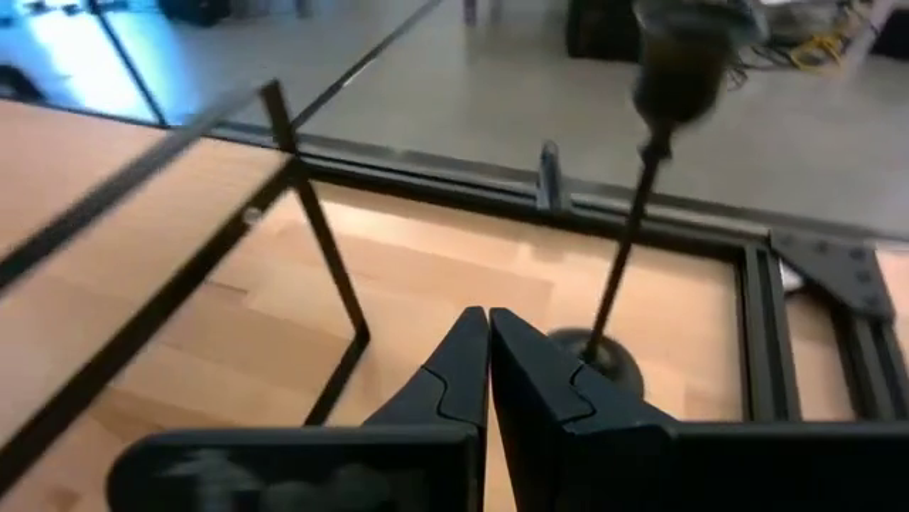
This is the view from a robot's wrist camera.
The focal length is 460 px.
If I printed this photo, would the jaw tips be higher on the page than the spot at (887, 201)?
no
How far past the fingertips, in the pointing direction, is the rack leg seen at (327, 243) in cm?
12.9 centimetres
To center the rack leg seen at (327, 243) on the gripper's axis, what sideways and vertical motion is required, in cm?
left by 7.5 centimetres / down by 2.3 centimetres
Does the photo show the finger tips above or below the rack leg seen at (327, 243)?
below
